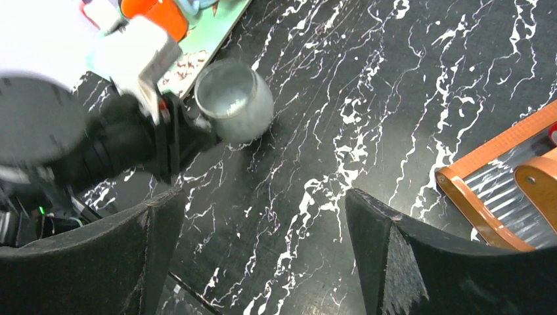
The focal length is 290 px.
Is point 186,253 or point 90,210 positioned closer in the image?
point 186,253

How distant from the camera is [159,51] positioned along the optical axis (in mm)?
219

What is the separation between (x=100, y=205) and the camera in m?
0.488

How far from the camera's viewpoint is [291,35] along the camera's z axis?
1.592 feet

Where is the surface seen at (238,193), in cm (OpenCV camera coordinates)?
(-5.9, 4.9, 41.9)

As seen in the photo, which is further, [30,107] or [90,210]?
[90,210]

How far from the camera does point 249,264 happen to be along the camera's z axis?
15.04 inches

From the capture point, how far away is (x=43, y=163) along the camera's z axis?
160mm

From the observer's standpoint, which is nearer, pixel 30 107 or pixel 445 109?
pixel 30 107

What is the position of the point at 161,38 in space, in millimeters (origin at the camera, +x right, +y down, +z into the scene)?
(-91, -94, 218)

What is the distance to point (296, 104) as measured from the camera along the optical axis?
43.9 centimetres

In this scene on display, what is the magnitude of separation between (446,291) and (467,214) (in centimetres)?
31.3

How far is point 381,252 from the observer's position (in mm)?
99

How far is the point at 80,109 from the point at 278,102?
1.005ft

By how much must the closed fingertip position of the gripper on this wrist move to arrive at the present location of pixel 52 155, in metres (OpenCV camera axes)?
(-0.121, -0.021, 0.011)

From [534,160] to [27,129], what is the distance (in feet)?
1.011

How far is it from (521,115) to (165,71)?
0.406 meters

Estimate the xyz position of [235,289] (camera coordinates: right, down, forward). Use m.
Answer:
(-0.058, 0.171, 0.377)

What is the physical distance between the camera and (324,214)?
0.375 meters

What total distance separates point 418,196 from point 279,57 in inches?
11.99

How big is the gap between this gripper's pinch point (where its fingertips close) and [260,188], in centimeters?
26.5

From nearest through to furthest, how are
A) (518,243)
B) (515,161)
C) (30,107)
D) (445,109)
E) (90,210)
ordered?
1. (30,107)
2. (518,243)
3. (515,161)
4. (445,109)
5. (90,210)

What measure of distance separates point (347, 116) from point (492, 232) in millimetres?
219

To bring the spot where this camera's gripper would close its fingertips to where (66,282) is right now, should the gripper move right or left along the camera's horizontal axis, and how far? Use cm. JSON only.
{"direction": "left", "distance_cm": 4.1}

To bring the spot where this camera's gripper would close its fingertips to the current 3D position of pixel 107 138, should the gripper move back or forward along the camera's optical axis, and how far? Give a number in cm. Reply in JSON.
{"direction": "forward", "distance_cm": 9.2}

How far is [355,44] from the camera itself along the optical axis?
44.4cm

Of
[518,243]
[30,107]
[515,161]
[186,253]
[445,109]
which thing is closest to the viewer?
[30,107]
